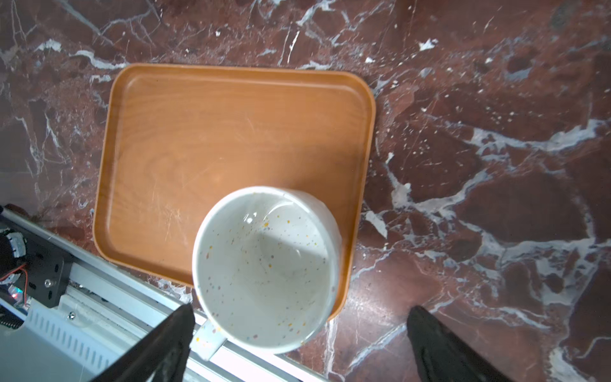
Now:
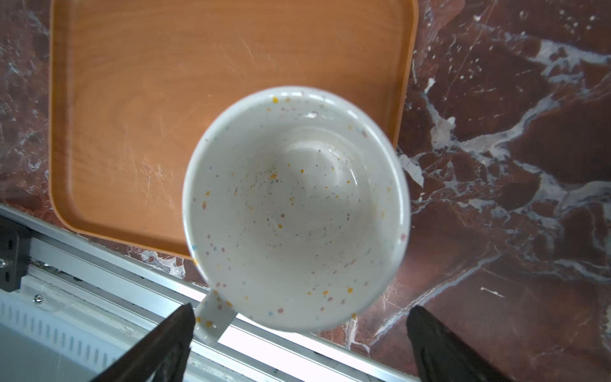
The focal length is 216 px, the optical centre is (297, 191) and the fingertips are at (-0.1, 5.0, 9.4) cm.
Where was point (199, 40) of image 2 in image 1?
[215, 117]
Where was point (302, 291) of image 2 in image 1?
[274, 322]
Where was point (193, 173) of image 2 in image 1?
[202, 233]
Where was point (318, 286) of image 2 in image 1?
[287, 319]
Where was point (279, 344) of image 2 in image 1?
[266, 368]
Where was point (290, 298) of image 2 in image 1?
[263, 327]
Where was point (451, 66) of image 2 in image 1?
[406, 144]
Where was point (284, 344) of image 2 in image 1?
[270, 370]
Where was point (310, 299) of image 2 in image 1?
[278, 328]
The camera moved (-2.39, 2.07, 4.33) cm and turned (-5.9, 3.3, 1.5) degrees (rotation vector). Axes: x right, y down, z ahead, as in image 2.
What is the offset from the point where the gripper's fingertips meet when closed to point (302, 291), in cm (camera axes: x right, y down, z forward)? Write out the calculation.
Match in image 1: (274, 322)
Lens distortion: small
Corrected for the turn = (274, 322) rotated by (5.9, -3.3, -1.5) degrees = (266, 295)
Disparity in x = 266 - 302 = -36 px
Pixels from centre = 266 - 297 = -31 px
Depth = (focal length * move right - pixels from centre * move ahead) / disparity = (216 * (-2.39) - (-31) * 4.33) / (-36) = (-516.24 - (-134.23)) / (-36) = -382.01 / (-36) = 10.6 cm
Right of the camera ~ 0.2 cm
Down from the camera ~ 4.6 cm
From the fingertips = (right, down, depth) - fingertips = (0.2, 4.6, 10.6) - (-0.1, 5.0, 9.4) = (0.3, -0.4, 1.2) cm
Would closing now pinch that exact spot? maybe
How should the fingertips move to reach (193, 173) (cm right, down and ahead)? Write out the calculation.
Match in image 1: (202, 233)
Lens distortion: small, but non-square pixels can throw off triangulation
Depth ~ 8.9 cm
Right of the camera = (x - centre x) * depth / focal length = (193 - 297) * 8.9 / 216 = -4.3 cm
Down from the camera = (y - centre y) * depth / focal length = (173 - 191) * 8.9 / 216 = -0.7 cm
From the fingertips = (right, down, depth) - fingertips = (-4.3, -0.7, 8.9) - (-0.1, 5.0, 9.4) = (-4.2, -5.7, -0.5) cm
Would closing now pinch that exact spot? no
